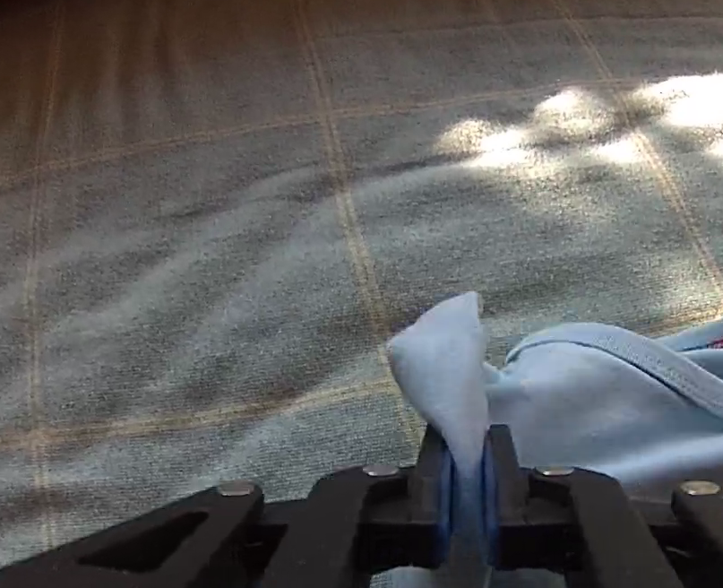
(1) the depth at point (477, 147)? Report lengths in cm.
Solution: 31.8 cm.
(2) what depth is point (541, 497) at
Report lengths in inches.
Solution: About 4.1 in.
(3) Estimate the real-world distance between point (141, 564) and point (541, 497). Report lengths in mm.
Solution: Approximately 64 mm.
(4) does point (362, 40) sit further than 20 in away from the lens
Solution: No
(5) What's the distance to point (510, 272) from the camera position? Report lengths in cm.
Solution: Roughly 28.3 cm.
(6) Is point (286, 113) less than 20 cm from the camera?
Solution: No
